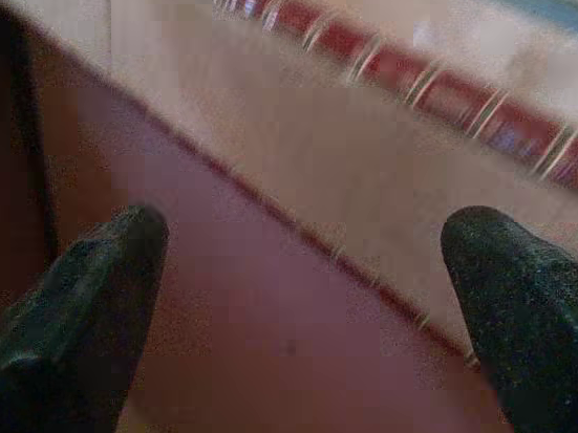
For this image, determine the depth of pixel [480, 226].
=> approximately 0.091 meters
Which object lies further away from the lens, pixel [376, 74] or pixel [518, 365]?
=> pixel [376, 74]
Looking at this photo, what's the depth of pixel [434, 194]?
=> approximately 0.131 meters
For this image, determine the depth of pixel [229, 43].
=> approximately 0.156 meters
